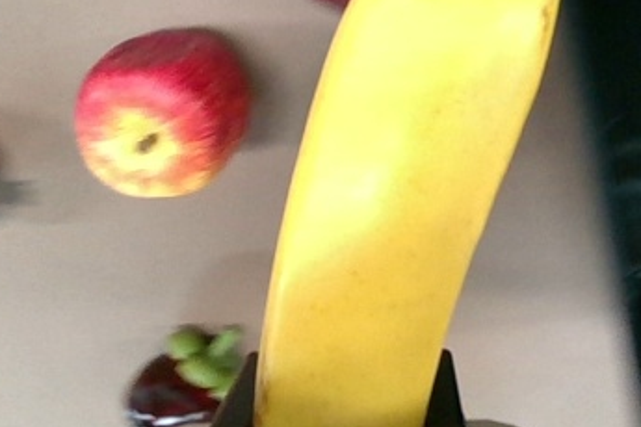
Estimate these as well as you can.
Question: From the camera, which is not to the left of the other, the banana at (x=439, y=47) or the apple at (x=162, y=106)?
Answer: the banana

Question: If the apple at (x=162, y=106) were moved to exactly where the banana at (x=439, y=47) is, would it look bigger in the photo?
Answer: yes

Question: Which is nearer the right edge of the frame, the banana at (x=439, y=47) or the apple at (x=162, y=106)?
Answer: the banana

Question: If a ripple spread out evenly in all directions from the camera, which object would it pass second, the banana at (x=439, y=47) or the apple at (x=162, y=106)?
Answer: the apple

